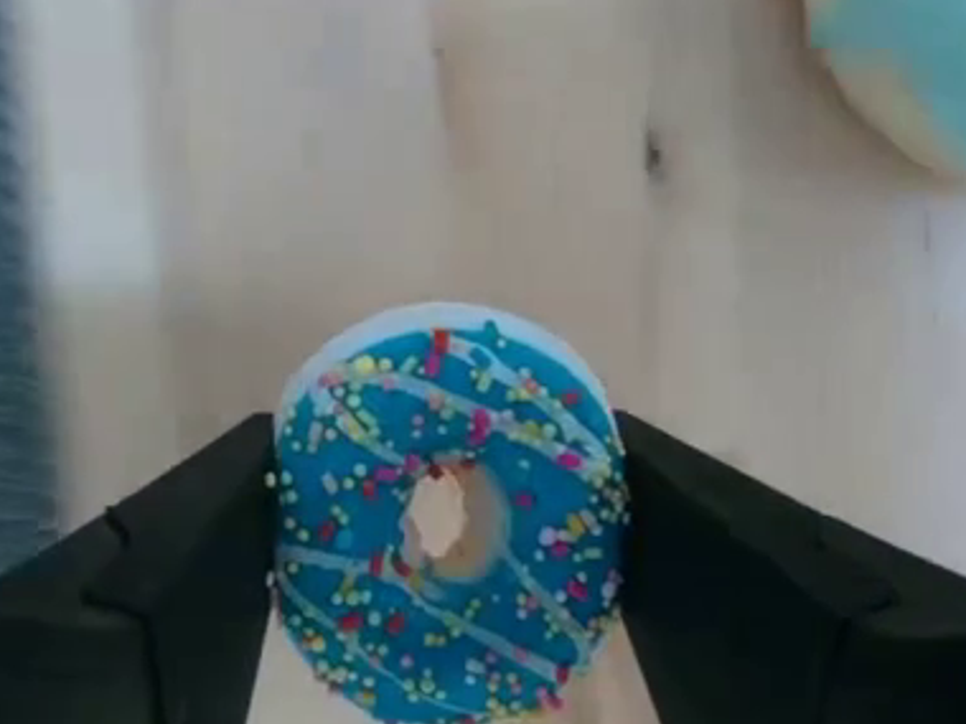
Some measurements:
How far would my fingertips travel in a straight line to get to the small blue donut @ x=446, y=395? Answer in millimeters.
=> 25 millimetres
